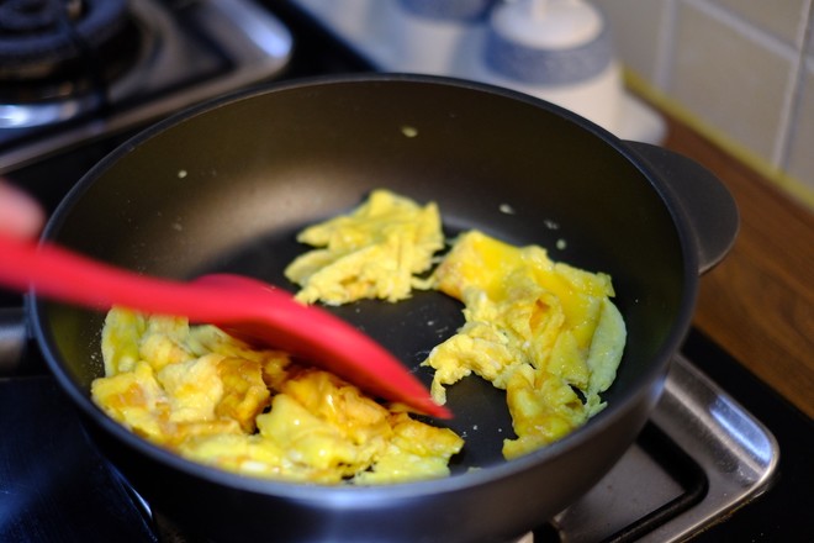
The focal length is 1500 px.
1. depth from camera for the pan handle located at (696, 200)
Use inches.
24.1 inches
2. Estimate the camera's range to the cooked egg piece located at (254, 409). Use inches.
23.7 inches
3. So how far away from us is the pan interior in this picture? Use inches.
28.0 inches
